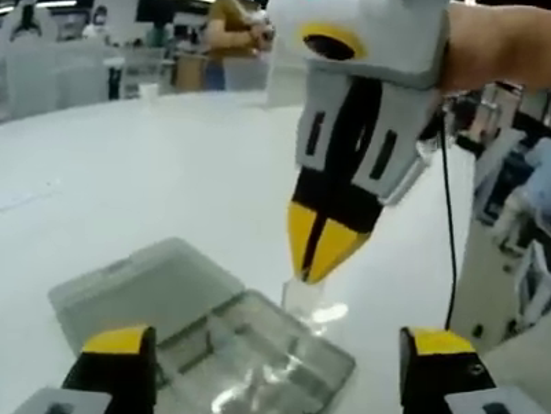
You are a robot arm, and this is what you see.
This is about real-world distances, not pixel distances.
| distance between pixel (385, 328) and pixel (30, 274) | 16.4 inches |
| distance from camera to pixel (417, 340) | 3.9 inches |
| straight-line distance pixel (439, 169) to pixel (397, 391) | 33.9 inches |
